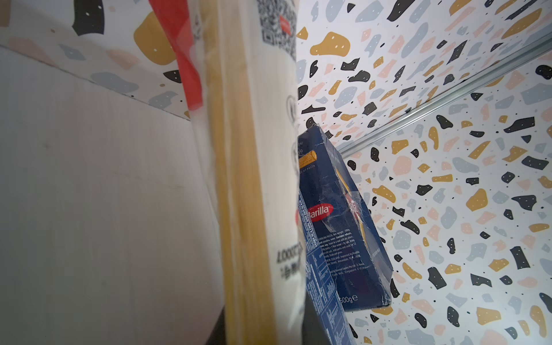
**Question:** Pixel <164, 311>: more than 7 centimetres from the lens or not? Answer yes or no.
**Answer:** Yes

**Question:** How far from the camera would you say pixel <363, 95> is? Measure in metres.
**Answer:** 0.439 metres

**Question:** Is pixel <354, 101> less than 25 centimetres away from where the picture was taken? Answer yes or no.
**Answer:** No

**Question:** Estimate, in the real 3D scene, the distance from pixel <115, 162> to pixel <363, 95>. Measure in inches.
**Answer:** 18.8 inches

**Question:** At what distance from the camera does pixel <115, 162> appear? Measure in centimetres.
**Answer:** 10.1 centimetres

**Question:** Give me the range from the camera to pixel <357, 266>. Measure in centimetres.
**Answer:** 19.2 centimetres

